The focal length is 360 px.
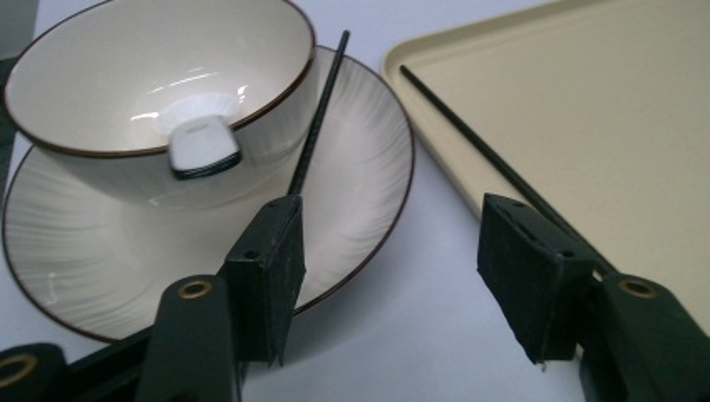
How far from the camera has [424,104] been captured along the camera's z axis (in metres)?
0.224

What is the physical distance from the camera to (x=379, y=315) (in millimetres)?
151

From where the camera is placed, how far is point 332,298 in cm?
15.5

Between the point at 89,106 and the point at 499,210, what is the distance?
16.6cm

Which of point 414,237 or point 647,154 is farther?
point 647,154

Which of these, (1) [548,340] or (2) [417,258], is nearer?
(1) [548,340]

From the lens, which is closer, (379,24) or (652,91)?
(652,91)

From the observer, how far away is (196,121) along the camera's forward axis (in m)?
0.105

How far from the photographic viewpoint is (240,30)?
0.589 ft

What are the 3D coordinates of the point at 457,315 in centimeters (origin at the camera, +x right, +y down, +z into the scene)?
(4.4, 4.8, 15.1)

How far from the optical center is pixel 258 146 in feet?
0.424

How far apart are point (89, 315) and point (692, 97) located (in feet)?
1.105

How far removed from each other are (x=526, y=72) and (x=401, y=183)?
0.148 metres

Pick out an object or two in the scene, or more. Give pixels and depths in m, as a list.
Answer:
- bowl [158,82]: 0.177 m

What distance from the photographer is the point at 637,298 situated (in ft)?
0.203

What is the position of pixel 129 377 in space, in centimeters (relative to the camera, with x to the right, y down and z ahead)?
(-3.8, 3.0, 6.0)

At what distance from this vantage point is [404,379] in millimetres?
138

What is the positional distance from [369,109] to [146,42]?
11.3 centimetres
